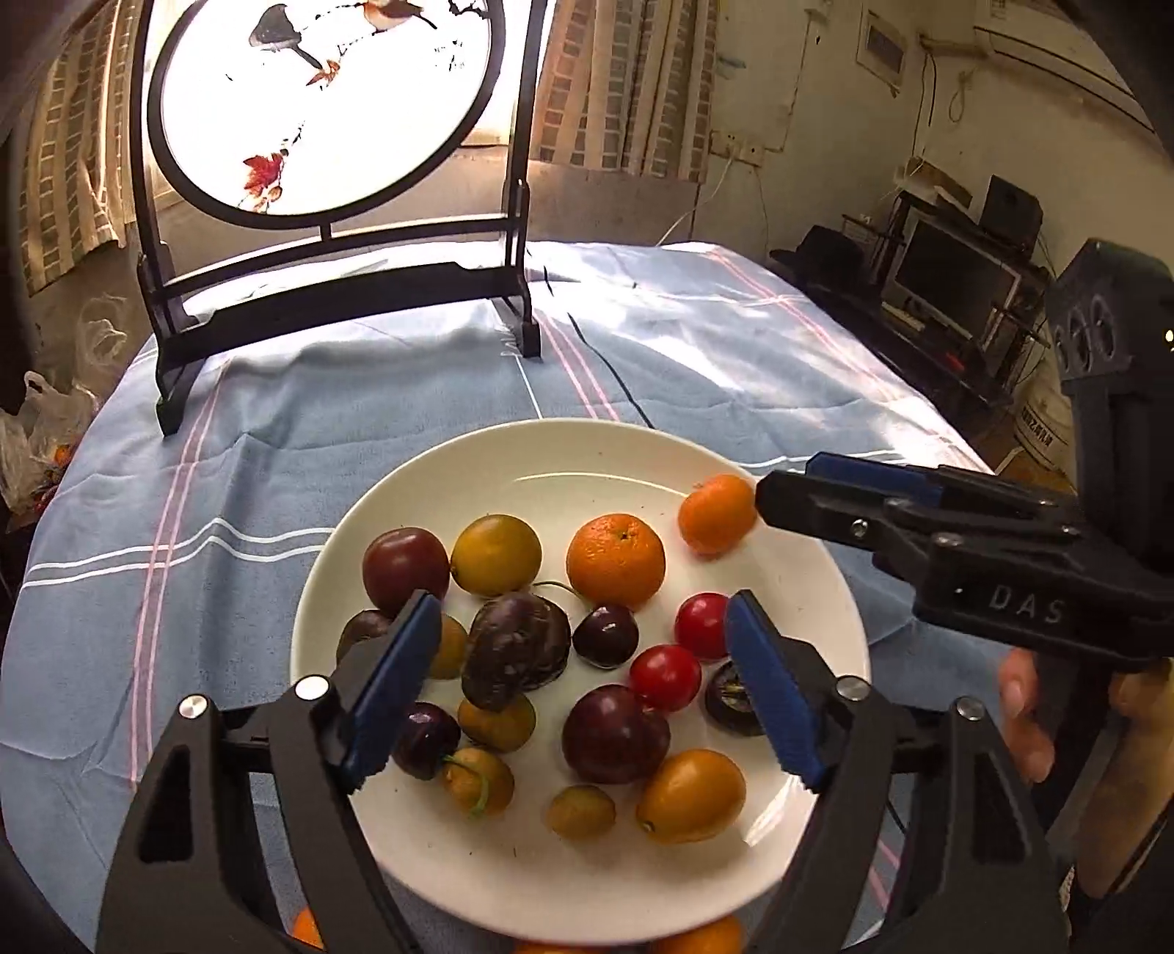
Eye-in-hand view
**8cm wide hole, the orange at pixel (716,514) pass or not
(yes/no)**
yes

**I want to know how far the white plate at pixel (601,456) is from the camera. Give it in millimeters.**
About 261mm.

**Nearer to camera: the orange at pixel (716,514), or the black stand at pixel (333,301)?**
The orange is the nearer one.

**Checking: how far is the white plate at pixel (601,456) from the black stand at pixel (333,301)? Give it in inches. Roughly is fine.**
I'd say 11in.

